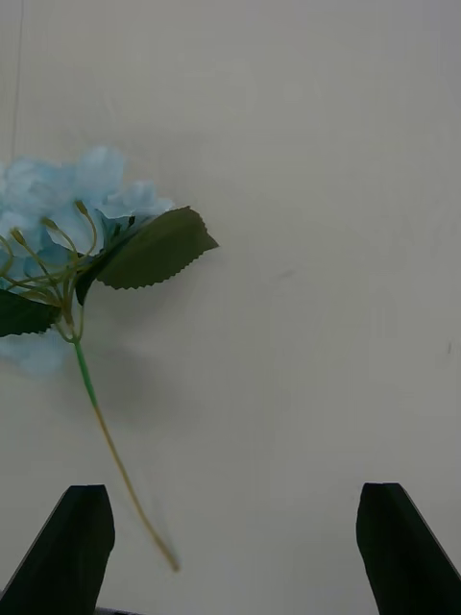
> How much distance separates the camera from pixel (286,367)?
It's 27 cm away.
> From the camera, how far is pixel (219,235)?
The camera is 27 cm from pixel (219,235).
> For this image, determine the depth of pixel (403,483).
Looks like 27 cm.
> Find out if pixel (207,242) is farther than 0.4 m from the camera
No.
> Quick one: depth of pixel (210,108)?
Roughly 26 cm.
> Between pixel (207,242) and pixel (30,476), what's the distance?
Around 23 cm.
